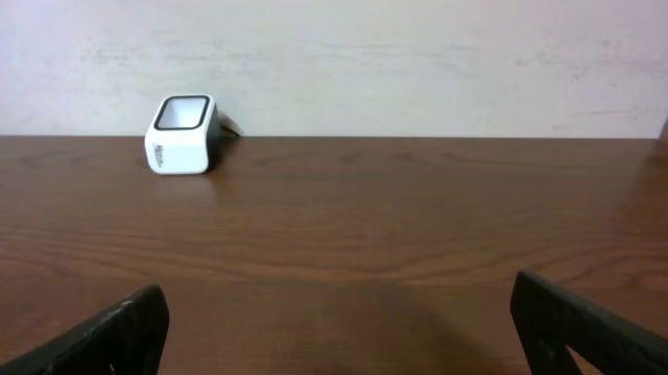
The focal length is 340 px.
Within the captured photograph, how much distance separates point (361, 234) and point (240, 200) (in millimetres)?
168

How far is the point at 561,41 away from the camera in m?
0.51

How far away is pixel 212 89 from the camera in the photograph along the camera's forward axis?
578 mm

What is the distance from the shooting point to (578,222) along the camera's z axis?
38.5 centimetres

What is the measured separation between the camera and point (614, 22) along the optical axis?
1.613 feet

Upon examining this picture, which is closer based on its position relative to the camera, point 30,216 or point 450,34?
point 30,216

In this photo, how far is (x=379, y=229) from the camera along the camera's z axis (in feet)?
1.25

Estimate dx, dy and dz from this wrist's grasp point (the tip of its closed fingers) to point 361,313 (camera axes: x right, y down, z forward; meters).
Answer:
(0.026, 0.073, 0.192)

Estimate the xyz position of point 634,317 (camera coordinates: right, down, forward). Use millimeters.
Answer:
(249, 108, 276)

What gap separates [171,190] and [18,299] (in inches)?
7.73

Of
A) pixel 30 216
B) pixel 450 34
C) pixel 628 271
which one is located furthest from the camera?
pixel 450 34

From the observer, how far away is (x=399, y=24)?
50.9cm

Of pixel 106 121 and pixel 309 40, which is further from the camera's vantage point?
pixel 106 121

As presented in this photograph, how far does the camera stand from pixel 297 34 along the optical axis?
0.53 metres

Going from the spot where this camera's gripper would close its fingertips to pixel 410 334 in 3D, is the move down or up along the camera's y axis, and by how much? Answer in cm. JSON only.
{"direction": "down", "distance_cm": 8.4}

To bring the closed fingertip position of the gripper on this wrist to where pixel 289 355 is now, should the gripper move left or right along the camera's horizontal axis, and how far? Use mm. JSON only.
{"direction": "left", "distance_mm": 31}

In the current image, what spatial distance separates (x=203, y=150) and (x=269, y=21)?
0.23 meters

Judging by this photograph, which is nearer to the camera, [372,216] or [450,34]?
[372,216]

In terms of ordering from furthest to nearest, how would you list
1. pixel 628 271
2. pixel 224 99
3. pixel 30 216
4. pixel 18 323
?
pixel 224 99, pixel 30 216, pixel 628 271, pixel 18 323

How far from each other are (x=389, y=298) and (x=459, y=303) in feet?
0.20

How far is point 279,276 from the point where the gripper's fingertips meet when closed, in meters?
0.24

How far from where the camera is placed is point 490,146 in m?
0.56

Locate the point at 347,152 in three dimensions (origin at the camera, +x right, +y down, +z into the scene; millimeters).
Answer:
(26, -54, 551)

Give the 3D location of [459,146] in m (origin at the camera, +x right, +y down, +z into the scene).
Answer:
(0.214, -0.066, 0.563)

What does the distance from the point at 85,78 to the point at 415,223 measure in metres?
0.60

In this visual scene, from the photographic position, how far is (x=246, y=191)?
0.46 meters
